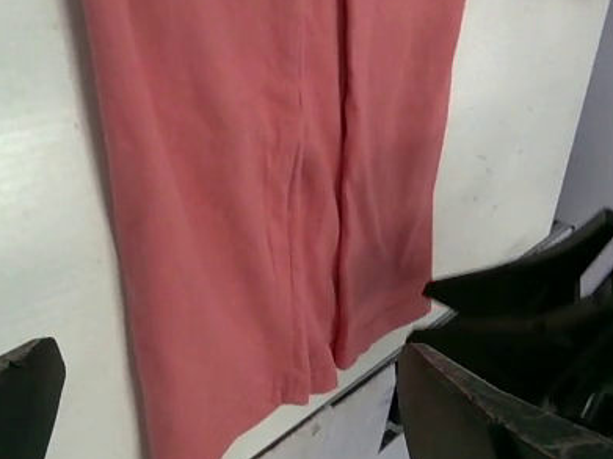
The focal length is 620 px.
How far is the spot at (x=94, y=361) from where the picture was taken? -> 257 mm
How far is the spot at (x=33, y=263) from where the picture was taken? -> 220 mm
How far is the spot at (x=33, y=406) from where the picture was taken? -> 126 mm
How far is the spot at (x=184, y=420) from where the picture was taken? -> 294 mm
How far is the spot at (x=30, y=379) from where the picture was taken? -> 125 mm
